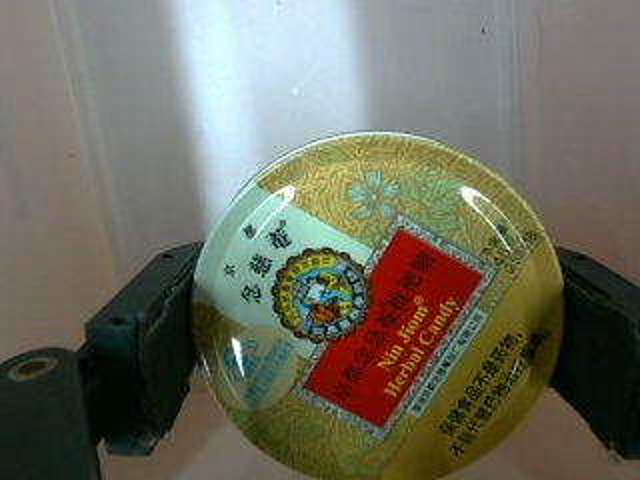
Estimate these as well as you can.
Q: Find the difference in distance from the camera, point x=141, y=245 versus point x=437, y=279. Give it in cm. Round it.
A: about 8 cm
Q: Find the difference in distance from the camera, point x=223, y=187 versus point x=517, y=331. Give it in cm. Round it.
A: about 7 cm
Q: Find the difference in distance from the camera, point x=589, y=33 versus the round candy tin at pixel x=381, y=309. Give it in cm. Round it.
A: about 6 cm
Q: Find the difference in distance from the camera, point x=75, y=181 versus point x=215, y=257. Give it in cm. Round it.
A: about 7 cm
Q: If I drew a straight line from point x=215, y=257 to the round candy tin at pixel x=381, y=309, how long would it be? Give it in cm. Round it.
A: about 3 cm
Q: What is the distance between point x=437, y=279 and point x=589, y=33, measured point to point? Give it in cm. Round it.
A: about 11 cm
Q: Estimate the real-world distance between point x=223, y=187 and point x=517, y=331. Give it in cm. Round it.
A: about 10 cm
